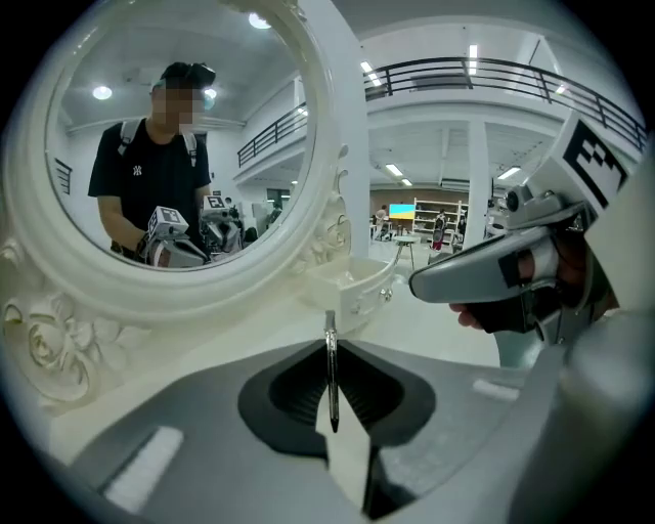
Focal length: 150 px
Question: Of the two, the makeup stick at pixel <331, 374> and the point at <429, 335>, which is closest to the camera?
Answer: makeup stick at pixel <331, 374>

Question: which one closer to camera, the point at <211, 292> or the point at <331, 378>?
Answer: point at <331, 378>

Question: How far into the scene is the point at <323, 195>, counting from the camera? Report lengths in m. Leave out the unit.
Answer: 0.297

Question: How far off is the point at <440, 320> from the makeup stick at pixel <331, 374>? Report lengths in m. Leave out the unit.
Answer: 0.361

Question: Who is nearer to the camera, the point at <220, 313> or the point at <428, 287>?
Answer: point at <428, 287>

